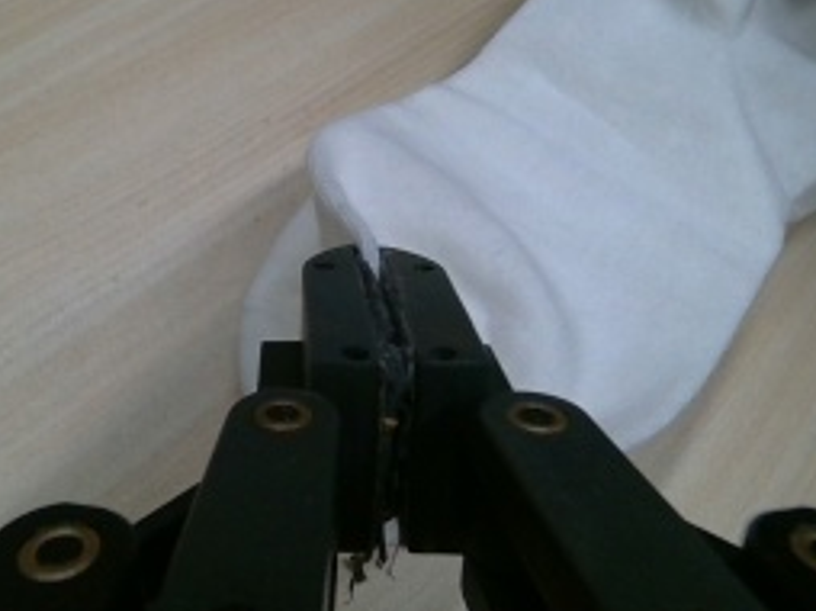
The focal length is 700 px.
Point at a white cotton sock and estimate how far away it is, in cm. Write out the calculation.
Pixel: (599, 168)
Endpoints: (463, 69), (709, 374)
Span in the image = √((709 - 463)² + (374 - 69)²) = 392 px
True span ≈ 9.1 cm
Distance = focal length · true span / span in the image = 700 · 9.1 / 392 = 16.2 cm
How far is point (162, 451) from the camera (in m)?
0.131
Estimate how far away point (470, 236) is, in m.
0.124
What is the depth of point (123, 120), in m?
0.165
